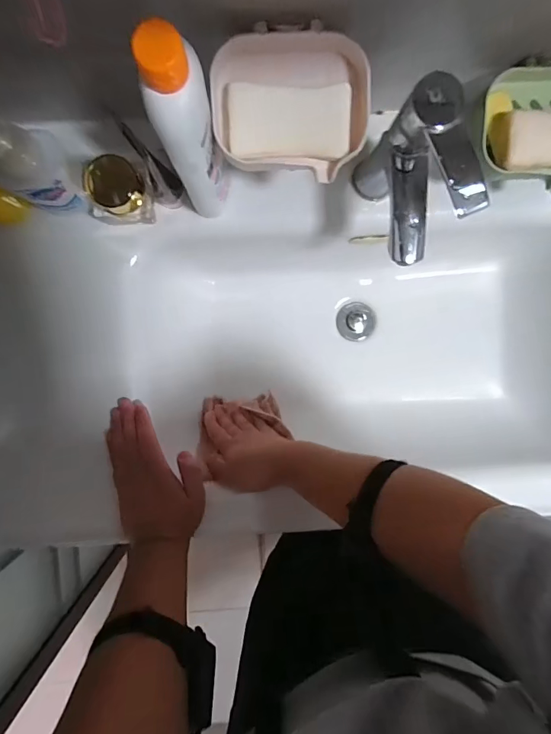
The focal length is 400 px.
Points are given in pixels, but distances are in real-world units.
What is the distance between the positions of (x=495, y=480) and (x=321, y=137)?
574mm

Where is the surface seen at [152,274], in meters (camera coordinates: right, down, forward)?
(-0.161, -0.121, 0.529)

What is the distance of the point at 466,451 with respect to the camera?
26.47 inches

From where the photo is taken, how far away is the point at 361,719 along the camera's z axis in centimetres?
28.1

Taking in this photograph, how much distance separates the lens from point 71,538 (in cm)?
67.3

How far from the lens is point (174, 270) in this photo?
55.3 cm

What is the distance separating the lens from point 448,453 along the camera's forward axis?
0.69m

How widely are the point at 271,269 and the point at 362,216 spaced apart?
0.594 feet

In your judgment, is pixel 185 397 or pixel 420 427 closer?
pixel 185 397

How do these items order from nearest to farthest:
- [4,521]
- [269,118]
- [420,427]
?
[269,118]
[4,521]
[420,427]

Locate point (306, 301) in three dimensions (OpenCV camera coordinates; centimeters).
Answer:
(5.3, -11.2, 69.0)

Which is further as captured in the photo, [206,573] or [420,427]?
[206,573]

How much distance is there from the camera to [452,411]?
2.255 ft

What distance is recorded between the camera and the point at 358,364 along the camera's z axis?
727 millimetres

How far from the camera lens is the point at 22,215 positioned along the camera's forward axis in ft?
1.57

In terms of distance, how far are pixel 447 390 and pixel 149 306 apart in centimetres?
50.1

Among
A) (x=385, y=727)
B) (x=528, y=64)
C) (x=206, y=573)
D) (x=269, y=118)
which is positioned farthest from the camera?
(x=206, y=573)

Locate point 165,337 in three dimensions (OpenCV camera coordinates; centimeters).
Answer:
(-15.7, -4.2, 57.4)

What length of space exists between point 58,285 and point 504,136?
575 mm

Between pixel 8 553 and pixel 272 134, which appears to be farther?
pixel 8 553

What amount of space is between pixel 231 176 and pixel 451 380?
47.9cm

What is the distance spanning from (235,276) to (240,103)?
0.30 m

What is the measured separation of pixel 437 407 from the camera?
0.70 meters
